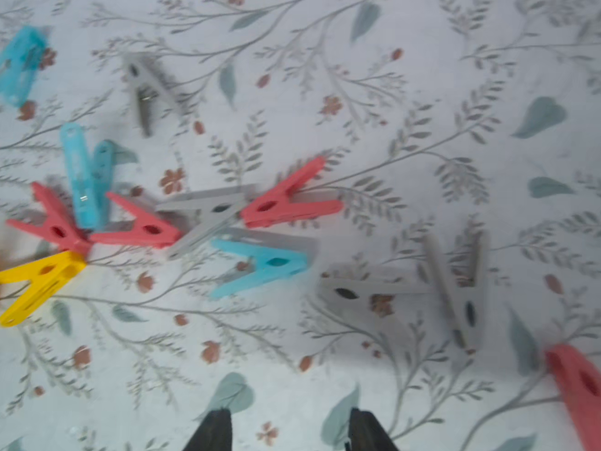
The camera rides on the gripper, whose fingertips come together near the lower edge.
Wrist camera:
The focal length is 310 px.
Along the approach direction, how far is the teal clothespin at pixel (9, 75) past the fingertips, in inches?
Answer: Around 7.2 inches to go.
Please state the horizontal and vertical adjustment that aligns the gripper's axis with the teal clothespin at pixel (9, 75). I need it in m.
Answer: The gripper should go 0.198 meters left and 0.097 meters up.
